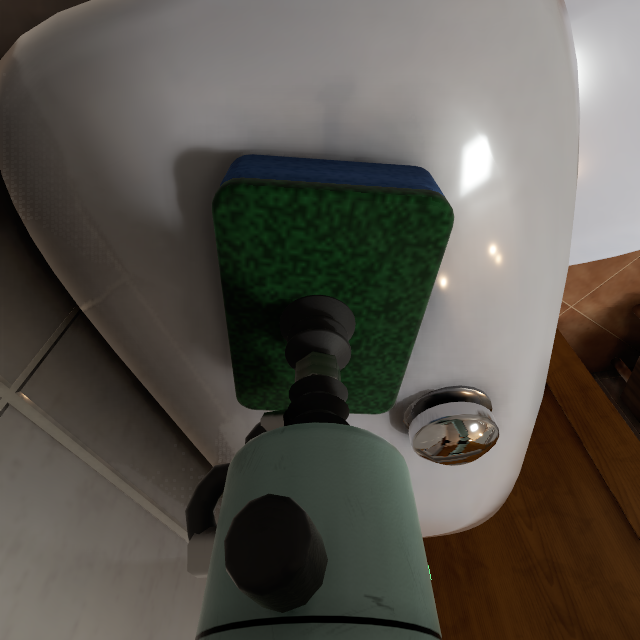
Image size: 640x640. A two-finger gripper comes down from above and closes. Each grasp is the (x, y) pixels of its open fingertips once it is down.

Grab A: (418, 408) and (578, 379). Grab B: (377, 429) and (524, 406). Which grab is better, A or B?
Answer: B

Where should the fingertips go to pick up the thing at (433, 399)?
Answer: [[385, 430], [513, 400]]

